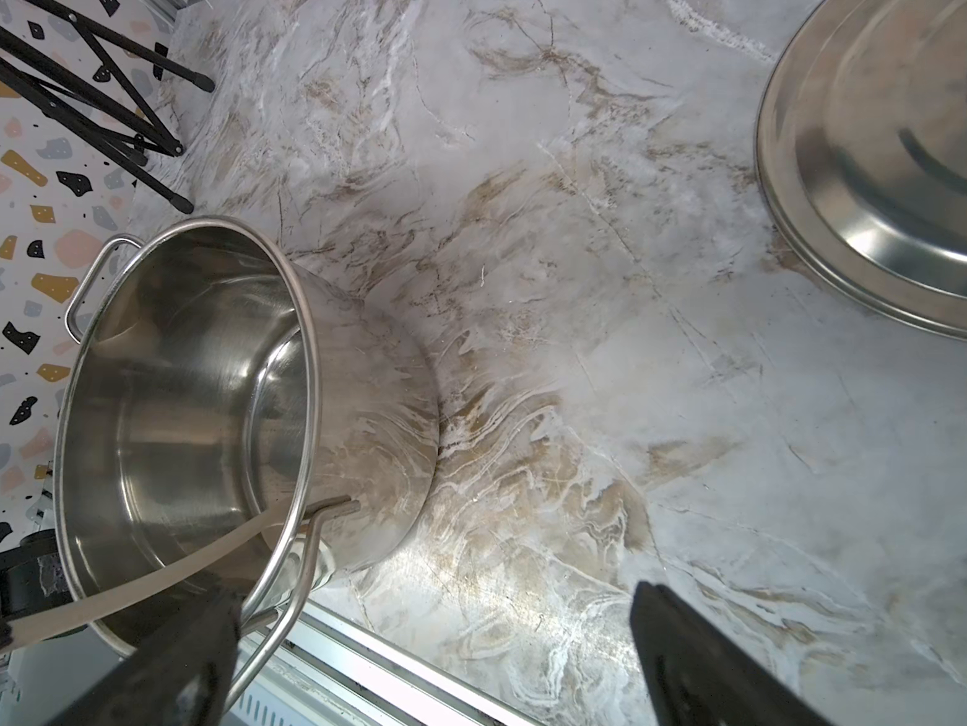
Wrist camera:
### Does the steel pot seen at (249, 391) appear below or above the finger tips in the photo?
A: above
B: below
A

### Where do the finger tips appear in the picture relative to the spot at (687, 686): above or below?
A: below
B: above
B

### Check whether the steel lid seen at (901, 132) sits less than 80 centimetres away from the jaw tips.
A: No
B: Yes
B

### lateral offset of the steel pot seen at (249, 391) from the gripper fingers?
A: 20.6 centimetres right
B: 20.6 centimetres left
B

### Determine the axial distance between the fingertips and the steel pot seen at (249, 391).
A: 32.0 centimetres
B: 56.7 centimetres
A

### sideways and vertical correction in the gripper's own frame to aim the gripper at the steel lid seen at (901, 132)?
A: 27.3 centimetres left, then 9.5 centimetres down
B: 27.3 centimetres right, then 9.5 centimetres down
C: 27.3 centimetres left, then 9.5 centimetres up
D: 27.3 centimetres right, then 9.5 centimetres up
D

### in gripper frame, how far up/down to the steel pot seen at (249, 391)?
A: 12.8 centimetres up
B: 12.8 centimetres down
B

